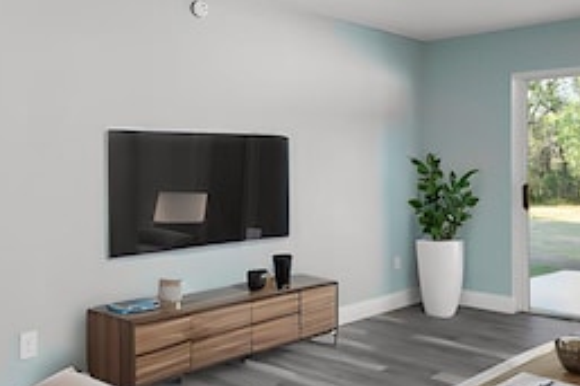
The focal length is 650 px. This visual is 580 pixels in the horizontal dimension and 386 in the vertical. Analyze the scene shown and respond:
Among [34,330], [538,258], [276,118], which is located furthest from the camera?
[538,258]

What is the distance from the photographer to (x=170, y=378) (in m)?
3.87

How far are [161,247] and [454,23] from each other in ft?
10.1

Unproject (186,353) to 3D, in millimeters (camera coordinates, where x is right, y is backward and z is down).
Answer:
(-575, -3794, 900)

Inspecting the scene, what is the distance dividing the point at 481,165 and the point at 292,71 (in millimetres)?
2058

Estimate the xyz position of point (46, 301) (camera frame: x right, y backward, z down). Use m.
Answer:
(-1.29, -3.60, 0.57)

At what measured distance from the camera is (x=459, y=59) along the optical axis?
5.92 metres

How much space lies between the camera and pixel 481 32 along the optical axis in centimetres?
569

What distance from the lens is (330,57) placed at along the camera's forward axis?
5214 millimetres

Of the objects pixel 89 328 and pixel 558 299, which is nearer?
pixel 89 328

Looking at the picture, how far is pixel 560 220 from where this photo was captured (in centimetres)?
553

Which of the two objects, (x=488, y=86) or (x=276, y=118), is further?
(x=488, y=86)

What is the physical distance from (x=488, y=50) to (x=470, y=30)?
10.1 inches

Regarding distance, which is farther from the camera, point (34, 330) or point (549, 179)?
point (549, 179)

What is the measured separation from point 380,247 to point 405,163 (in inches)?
33.7

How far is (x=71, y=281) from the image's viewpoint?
3705 millimetres

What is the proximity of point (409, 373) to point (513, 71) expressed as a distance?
2891 millimetres

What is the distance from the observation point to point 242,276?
4.63m

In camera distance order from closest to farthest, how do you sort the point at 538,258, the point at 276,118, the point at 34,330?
the point at 34,330
the point at 276,118
the point at 538,258

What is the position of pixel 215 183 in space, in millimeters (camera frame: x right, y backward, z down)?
(-485, -4393, -71)

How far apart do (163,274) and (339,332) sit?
1.58m

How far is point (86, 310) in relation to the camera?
3.78 metres

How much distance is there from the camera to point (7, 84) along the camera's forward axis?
134 inches
